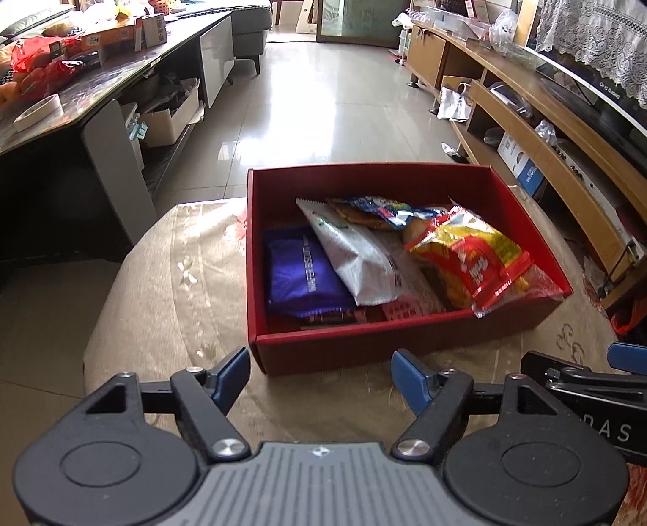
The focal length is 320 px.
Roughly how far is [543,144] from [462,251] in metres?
0.49

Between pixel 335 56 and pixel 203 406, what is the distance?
2.11 m

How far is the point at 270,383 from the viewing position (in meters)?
0.23

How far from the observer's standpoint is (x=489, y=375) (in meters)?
0.24

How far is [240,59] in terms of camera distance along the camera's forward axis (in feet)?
4.72

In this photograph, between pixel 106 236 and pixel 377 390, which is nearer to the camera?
pixel 377 390

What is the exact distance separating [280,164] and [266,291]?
67.7cm

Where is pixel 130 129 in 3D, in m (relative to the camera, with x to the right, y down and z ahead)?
(-0.357, -0.255, 0.472)

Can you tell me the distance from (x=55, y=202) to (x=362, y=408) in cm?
51.8

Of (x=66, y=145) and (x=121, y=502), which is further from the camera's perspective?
(x=66, y=145)

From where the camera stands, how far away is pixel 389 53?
1.87 meters

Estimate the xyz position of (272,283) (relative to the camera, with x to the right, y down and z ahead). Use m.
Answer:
(-0.041, 0.016, 0.251)

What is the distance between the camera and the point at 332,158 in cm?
88.6

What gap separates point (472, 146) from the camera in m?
0.78

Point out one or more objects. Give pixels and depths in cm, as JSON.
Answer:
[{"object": "beige cloth", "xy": [182, 292], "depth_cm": 27.3}, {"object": "purple wafer pack", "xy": [303, 275], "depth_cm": 25.5}, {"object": "white pack", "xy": [356, 256], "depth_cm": 23.9}, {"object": "red box", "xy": [402, 340], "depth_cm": 21.0}, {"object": "dark cluttered desk", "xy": [85, 84], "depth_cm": 38.5}, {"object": "red-and-yellow pack", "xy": [470, 258], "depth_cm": 21.2}]

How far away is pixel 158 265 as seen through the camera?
0.29m

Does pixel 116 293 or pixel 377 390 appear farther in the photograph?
pixel 116 293

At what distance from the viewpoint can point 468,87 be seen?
2.865 ft
